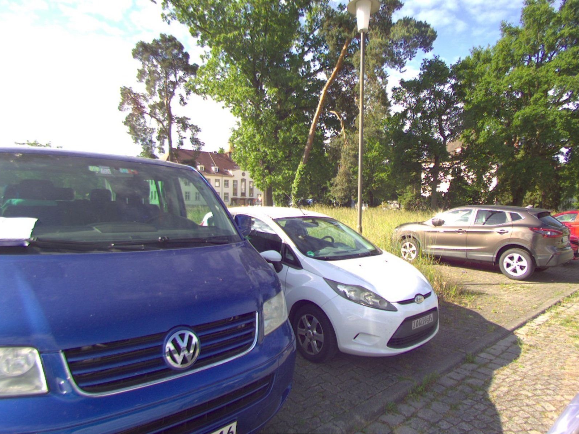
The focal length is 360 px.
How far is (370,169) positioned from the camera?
61.3 meters

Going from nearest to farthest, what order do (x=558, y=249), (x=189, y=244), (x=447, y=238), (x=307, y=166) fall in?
(x=189, y=244), (x=558, y=249), (x=447, y=238), (x=307, y=166)

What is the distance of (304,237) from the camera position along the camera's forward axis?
5.60m

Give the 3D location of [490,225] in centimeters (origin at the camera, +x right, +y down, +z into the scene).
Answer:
(467, 19, 817)

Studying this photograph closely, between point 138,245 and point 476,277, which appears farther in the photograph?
point 476,277

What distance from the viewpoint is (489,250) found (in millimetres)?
8082

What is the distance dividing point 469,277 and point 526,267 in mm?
1225

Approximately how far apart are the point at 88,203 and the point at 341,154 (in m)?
29.2

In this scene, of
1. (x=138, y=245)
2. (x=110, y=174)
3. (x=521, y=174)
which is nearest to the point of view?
(x=138, y=245)

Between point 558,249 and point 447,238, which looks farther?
point 447,238

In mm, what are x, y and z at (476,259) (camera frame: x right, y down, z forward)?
(4587, 1013, 8646)

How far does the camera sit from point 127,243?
2.13m

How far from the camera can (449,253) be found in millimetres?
8869

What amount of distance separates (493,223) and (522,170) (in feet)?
128

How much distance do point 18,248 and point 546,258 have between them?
8.73 metres

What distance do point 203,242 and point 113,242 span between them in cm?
55

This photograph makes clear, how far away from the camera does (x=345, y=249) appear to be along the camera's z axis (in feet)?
14.5

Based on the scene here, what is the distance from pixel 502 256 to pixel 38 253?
8.73 m

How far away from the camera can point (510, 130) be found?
41711 millimetres

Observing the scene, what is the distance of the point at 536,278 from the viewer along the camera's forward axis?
776 centimetres

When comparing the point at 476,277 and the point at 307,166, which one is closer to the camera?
the point at 476,277

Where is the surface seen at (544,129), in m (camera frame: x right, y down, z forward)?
(27.53, -9.06, 37.61)

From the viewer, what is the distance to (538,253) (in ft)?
24.4
